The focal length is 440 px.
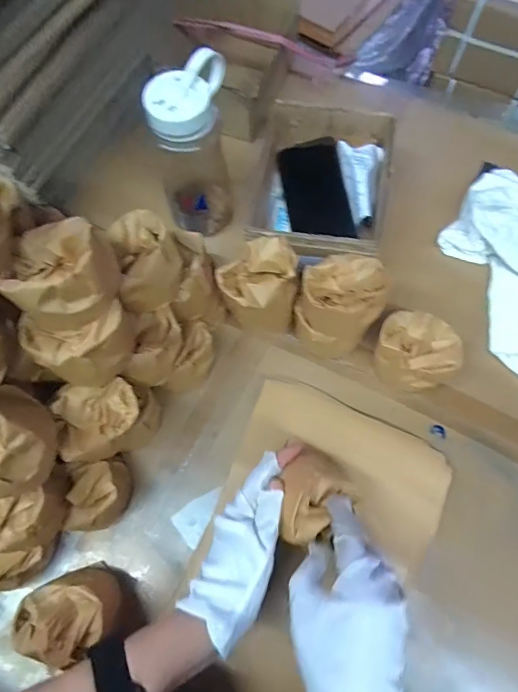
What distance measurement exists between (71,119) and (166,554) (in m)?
0.512

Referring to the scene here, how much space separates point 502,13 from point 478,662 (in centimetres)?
145.6

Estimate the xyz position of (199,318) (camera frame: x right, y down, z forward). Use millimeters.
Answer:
(-67, -31, 495)

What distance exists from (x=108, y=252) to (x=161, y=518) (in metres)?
0.286

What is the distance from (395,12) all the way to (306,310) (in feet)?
4.763

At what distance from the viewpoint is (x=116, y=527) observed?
476mm

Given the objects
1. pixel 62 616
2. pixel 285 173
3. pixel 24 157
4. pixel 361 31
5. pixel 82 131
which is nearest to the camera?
pixel 62 616

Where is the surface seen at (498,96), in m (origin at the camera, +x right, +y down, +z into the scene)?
(0.706, -0.732, 1.308)

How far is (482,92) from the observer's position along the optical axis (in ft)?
4.343

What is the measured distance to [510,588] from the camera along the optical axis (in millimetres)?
442

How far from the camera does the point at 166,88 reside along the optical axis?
0.435 meters

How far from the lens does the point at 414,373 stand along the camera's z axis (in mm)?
472

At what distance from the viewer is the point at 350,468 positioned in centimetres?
45.8

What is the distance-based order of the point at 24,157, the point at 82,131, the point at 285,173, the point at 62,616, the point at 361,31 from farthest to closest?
the point at 361,31 > the point at 285,173 > the point at 82,131 > the point at 24,157 > the point at 62,616

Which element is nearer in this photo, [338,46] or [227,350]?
[227,350]

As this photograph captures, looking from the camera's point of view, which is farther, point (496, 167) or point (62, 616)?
point (496, 167)

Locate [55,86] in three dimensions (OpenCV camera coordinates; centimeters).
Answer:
(-22.4, -28.5, 48.9)

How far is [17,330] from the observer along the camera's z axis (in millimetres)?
378

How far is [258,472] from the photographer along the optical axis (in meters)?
0.388

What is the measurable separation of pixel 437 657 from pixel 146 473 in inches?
13.40

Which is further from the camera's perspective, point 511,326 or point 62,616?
point 511,326

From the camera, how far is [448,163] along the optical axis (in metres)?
0.609

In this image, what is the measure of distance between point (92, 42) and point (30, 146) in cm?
14.0
